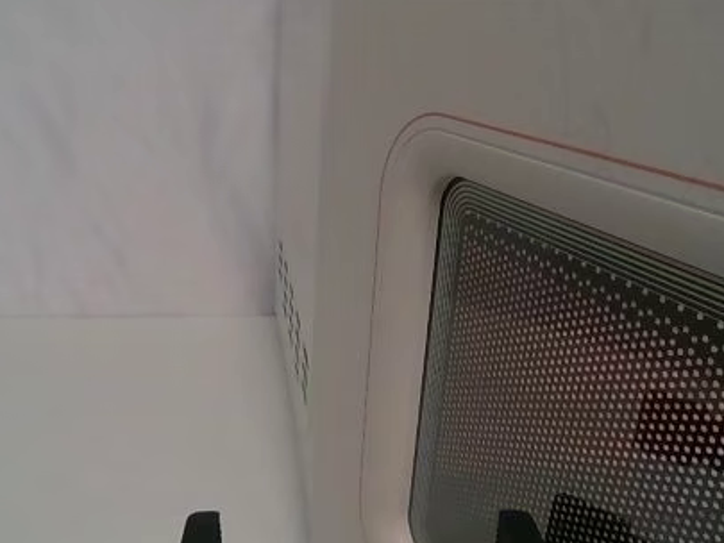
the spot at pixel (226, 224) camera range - 54.9 centimeters.
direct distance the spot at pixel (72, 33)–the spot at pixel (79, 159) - 8.9 centimeters.
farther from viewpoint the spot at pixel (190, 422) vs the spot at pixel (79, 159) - The spot at pixel (79, 159).
